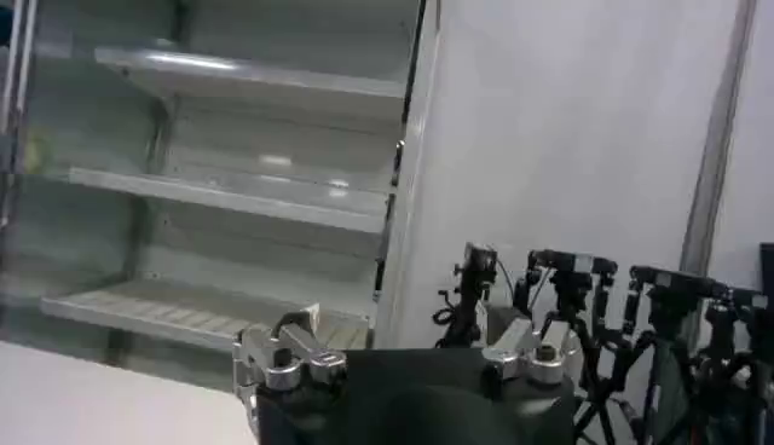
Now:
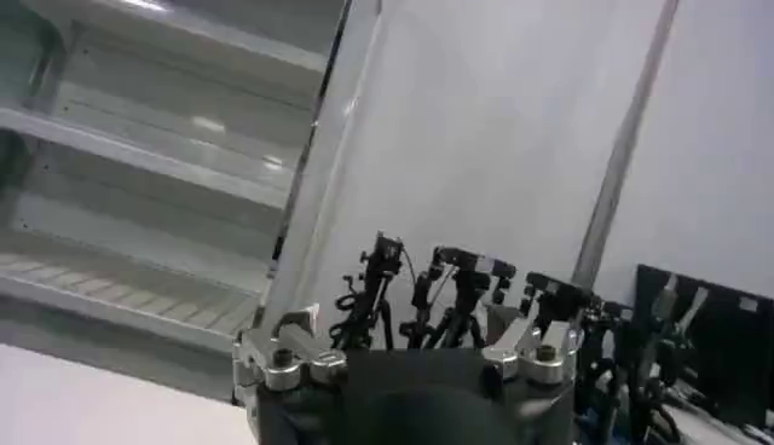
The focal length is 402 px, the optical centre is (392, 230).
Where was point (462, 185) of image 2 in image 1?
[544, 185]
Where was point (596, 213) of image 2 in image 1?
[699, 194]
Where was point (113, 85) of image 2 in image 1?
[210, 142]
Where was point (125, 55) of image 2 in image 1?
[217, 113]
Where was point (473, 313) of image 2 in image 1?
[579, 316]
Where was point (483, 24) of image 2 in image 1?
[543, 20]
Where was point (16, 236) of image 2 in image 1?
[150, 285]
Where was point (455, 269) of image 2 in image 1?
[551, 271]
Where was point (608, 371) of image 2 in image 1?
[746, 367]
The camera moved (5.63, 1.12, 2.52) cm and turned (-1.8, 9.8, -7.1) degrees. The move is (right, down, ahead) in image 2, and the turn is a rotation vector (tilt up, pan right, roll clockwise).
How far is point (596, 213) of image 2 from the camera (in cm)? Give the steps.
Match in image 1: (699, 194)
Lens distortion: small
Without the rotation = (699, 194) rotated by (1.8, -9.8, 7.1) degrees = (605, 216)
Parallax in x = 605 - 596 = 9 px, too small to triangulate
Estimated depth ≈ 161.3 cm
